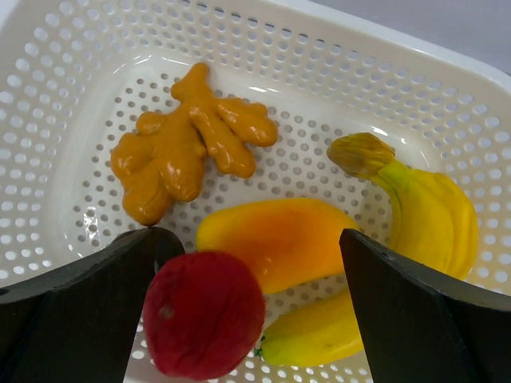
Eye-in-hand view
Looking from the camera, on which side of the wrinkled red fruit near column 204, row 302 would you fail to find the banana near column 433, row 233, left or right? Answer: left
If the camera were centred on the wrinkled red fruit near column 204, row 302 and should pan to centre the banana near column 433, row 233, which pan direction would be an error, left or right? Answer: left
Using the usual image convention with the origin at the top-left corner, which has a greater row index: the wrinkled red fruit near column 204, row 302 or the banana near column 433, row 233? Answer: the wrinkled red fruit
